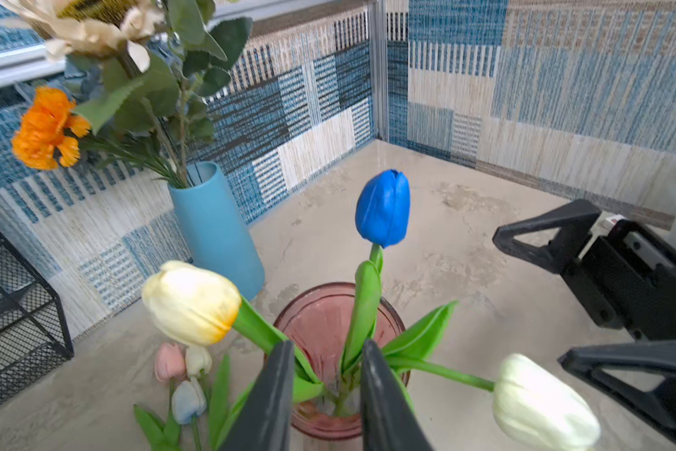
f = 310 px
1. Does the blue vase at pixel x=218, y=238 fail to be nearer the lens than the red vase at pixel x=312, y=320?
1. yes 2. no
1.
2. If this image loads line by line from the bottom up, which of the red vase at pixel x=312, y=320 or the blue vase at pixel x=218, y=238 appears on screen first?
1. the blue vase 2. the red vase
2.
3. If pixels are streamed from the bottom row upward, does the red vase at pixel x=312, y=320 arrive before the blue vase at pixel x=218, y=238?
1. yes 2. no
1.
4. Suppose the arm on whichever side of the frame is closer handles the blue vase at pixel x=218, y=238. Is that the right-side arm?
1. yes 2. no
2.
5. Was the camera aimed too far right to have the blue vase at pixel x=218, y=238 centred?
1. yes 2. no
1.
